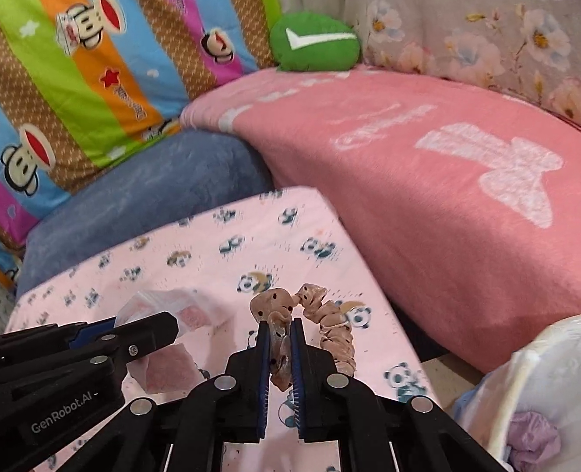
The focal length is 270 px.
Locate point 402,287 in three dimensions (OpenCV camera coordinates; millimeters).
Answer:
(166, 74, 374)

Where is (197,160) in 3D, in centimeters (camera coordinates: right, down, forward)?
(-21.2, -17.9, 58.7)

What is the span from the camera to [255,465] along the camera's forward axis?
13.7cm

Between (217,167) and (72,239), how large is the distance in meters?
0.37

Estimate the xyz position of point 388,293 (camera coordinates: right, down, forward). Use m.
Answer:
(0.158, 0.090, 0.411)

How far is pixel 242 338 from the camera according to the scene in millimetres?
220

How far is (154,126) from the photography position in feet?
2.59

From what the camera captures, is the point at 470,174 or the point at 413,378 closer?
the point at 413,378

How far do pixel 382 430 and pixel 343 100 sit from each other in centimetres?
60.3

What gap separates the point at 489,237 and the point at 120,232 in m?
0.61

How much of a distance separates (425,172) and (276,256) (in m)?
0.20

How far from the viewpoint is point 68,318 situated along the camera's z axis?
274mm

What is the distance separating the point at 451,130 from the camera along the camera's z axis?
0.36 m

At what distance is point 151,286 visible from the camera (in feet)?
0.94

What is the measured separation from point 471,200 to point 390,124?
216mm

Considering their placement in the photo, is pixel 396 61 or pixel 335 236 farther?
pixel 396 61

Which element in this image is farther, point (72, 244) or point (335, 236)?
point (72, 244)

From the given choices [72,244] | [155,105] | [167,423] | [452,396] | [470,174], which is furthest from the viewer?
[155,105]

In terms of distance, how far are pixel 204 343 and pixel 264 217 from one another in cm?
17.8

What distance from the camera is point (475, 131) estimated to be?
358mm

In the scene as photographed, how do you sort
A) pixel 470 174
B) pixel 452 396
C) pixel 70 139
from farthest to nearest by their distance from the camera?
pixel 70 139 → pixel 452 396 → pixel 470 174

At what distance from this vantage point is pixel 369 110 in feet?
1.53

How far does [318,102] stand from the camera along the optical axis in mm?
550
